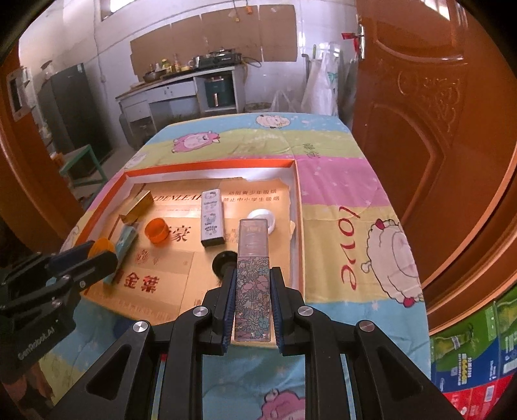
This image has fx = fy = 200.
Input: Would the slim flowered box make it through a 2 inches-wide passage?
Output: Yes.
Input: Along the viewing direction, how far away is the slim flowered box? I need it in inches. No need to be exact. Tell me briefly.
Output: It's 4 inches away.
